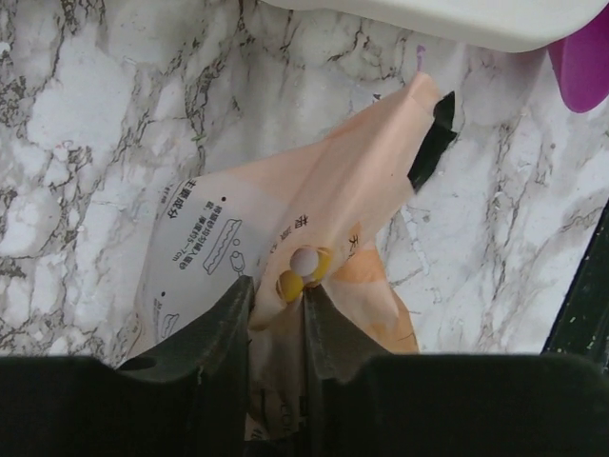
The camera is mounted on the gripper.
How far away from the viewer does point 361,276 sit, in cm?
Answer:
Around 15.0 cm
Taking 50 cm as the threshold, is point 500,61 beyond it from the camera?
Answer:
No
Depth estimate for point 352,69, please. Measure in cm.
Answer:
Around 24.1 cm
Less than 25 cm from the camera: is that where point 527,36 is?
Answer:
Yes
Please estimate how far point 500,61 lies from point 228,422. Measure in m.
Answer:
Around 0.274 m
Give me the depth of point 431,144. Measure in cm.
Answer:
Around 13.1 cm
